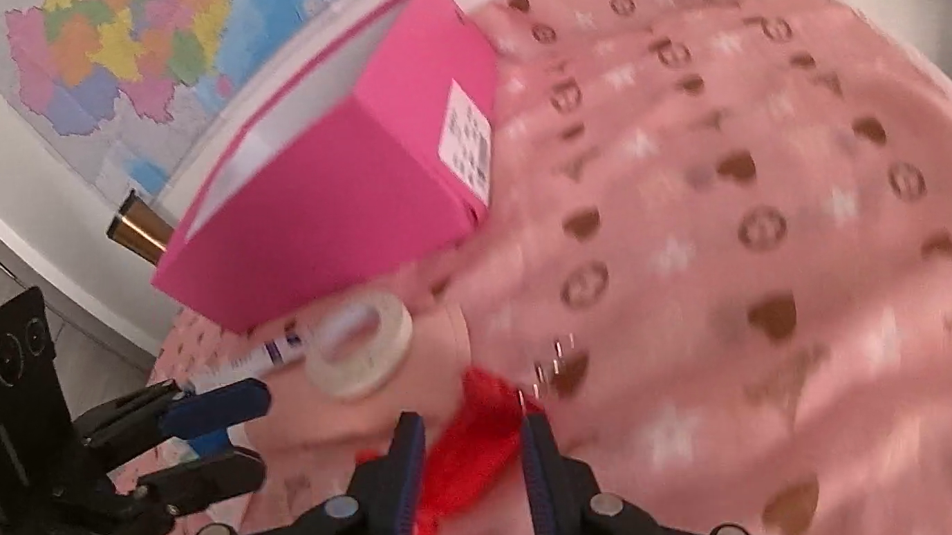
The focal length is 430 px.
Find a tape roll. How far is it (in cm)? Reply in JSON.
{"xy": [351, 376], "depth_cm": 18.5}
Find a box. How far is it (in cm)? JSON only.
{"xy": [363, 167], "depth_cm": 19.5}
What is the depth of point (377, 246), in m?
0.247
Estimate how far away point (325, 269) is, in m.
0.269
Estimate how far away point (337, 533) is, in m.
0.069
